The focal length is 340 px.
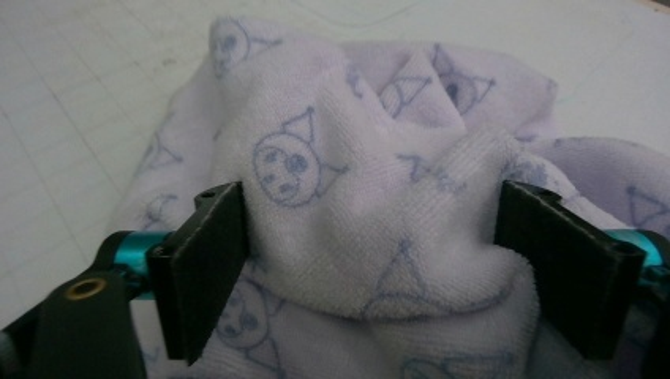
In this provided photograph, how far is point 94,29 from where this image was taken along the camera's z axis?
9.25 inches

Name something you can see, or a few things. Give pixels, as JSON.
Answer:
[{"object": "lilac towel", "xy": [372, 213]}]

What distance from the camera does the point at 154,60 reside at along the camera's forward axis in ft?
0.711

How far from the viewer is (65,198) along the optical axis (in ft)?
0.513

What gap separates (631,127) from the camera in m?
0.200

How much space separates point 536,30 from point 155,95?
0.272 metres

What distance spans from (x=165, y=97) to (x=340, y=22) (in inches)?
5.28

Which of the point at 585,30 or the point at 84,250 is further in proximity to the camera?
the point at 585,30

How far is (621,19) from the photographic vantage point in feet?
0.898

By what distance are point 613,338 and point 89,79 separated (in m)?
0.261

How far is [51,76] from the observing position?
0.204m

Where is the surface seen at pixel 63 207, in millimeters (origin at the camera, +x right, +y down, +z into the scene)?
(-122, 8, 153)

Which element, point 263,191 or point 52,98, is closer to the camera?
point 263,191

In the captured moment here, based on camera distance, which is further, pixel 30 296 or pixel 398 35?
pixel 398 35

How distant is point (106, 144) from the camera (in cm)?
17.6

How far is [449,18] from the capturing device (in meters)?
0.263

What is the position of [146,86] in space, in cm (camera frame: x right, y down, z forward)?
(-11.2, -6.1, 20.3)

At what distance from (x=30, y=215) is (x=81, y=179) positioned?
0.024 meters
